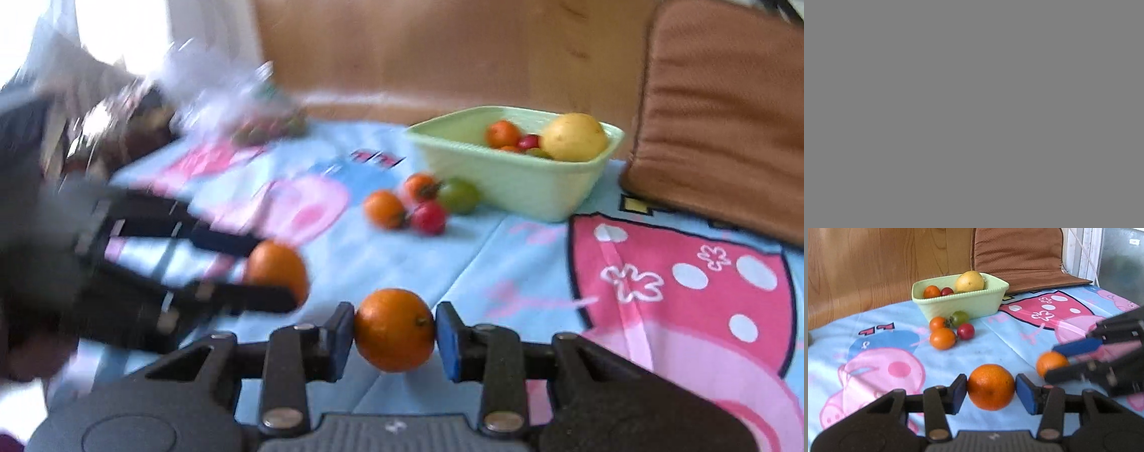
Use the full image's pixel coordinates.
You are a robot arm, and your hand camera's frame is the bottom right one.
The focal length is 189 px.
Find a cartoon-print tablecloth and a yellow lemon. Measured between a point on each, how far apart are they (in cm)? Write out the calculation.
Cartoon-print tablecloth: pixel (863, 368), depth ≈ 21.1 cm
Yellow lemon: pixel (970, 280), depth ≈ 38.0 cm
Offset across the image ≈ 20.5 cm
Depth offset = 38.0 - 21.1 = 16.9 cm
Total distance = √(offset across the image² + depth offset²) = √(20.5² + 16.9²) = 26.6 cm
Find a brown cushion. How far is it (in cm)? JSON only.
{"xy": [1017, 250], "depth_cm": 55.8}
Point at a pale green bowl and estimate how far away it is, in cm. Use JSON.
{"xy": [962, 306], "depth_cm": 30.0}
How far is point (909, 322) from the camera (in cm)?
32.5
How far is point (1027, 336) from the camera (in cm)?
28.1
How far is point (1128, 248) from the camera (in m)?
0.47
